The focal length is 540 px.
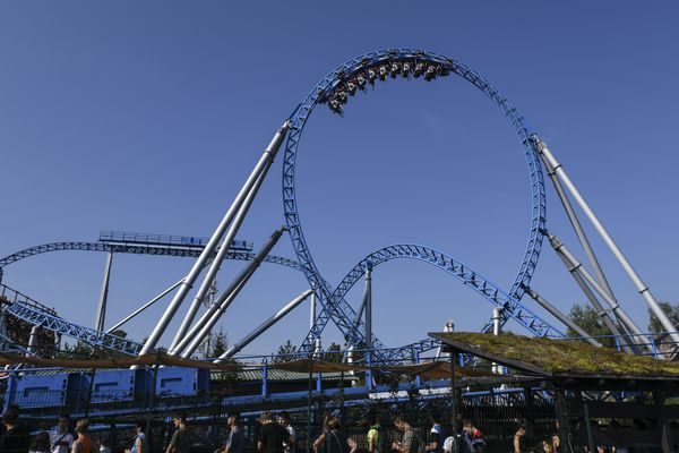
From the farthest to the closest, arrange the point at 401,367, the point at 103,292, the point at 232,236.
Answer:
the point at 103,292 > the point at 232,236 > the point at 401,367

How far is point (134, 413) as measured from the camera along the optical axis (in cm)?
1051

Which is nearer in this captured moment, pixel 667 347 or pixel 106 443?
pixel 106 443

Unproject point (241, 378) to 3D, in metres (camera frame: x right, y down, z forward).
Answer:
(-2.92, 4.53, 16.17)

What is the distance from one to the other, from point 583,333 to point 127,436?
54.0 feet

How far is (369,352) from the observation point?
16766 millimetres

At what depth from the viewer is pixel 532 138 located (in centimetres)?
2247

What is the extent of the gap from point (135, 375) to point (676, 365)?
12.1 meters

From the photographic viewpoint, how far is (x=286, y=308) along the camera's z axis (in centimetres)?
2662

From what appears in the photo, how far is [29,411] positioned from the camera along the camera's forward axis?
12148 mm

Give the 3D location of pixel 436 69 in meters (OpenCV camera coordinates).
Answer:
(4.22, -6.83, 23.66)

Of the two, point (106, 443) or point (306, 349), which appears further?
point (306, 349)

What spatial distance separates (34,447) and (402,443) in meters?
4.62

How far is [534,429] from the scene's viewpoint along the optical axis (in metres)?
9.84

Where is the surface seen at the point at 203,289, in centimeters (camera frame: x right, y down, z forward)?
(-477, 220, 1898)

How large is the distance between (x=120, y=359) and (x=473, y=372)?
739 cm

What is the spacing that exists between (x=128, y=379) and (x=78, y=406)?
1.58 m

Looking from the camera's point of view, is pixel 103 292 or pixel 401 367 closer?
pixel 401 367

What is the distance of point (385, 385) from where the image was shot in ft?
50.9

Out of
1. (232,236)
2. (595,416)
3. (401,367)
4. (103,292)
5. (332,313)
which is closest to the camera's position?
(595,416)

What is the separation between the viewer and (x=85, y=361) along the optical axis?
34.2ft

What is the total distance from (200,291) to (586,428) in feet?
46.9

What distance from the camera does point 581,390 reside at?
7652 millimetres
